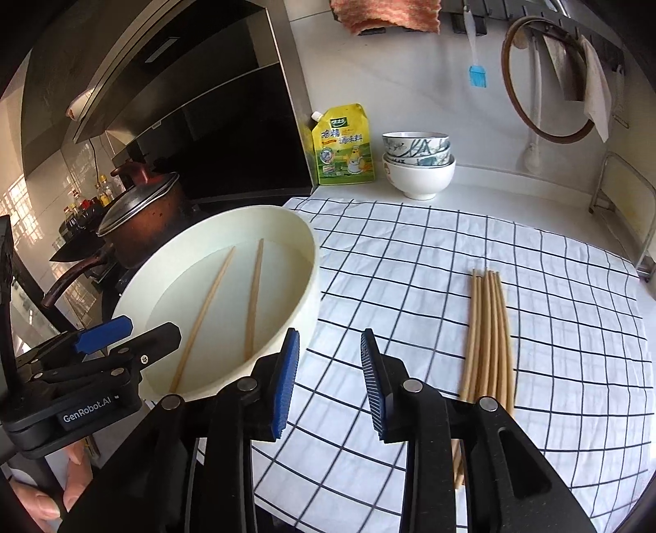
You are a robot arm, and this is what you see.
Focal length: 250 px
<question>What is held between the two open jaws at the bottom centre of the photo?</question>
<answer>Nothing</answer>
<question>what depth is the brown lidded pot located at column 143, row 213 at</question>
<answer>approx. 11.8 inches</answer>
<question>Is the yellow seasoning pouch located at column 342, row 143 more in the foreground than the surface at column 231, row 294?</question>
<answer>nope</answer>
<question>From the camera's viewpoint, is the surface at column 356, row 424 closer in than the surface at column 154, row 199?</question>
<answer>yep</answer>
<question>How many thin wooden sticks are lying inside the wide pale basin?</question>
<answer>Two sticks</answer>
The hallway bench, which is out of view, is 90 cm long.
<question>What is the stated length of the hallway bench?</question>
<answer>90 cm</answer>
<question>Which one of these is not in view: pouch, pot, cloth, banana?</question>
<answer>Banana</answer>
